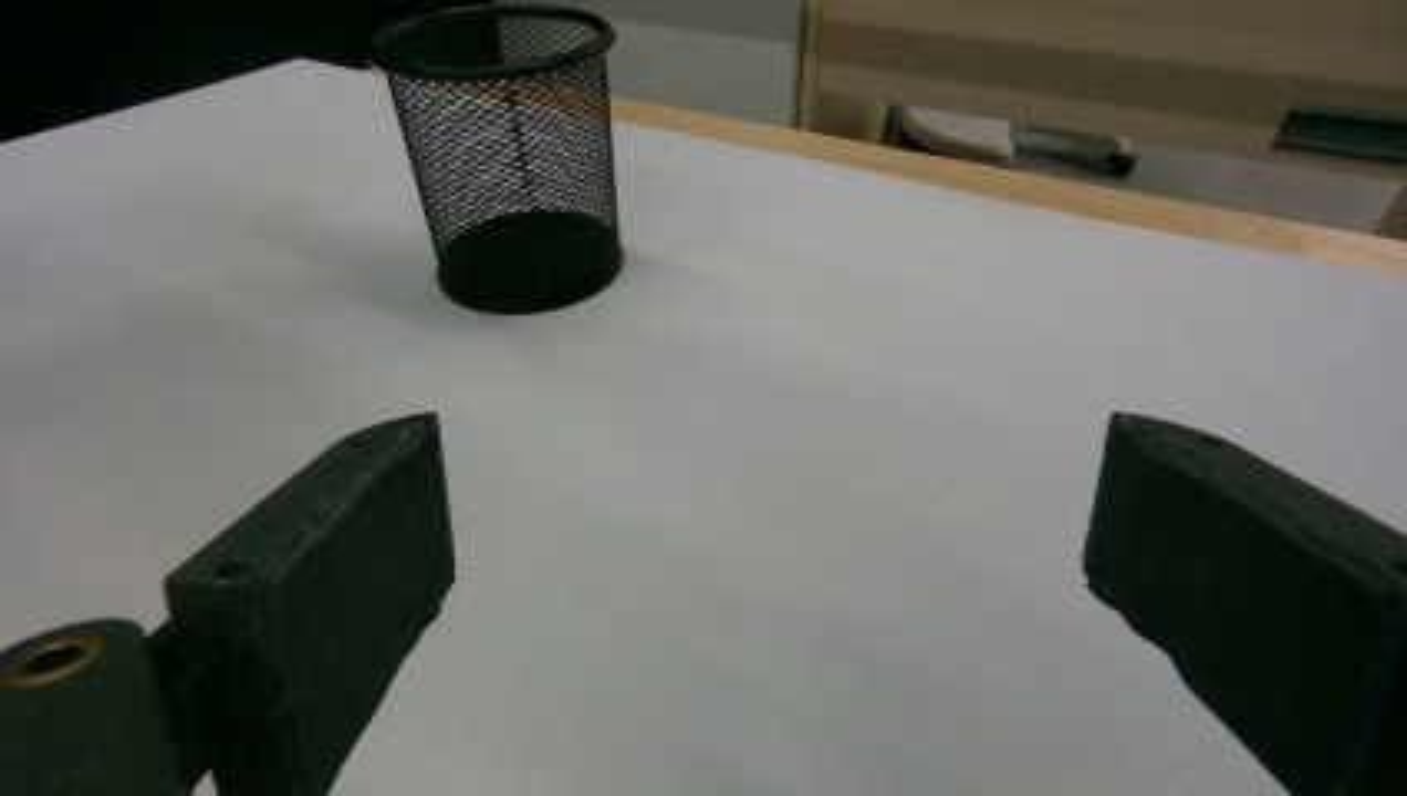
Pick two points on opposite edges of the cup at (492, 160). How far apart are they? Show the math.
Physical span ≈ 7.6 cm
Edges: (408, 164), (610, 155)
Span in the image = sqrt((610 - 408)^2 + (164 - 155)^2) = 202 px
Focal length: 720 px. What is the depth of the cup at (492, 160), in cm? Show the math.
Distance from the camera = focal length * physical span / span in the image = 720 * 7.6 / 202 = 27.1 cm
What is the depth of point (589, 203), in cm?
28.8
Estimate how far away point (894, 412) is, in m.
0.25
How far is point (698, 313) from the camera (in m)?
0.30
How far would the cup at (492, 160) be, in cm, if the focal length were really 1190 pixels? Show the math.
Distance from the camera = focal length * physical span / span in the image = 1190 * 7.6 / 202 = 44.8 cm
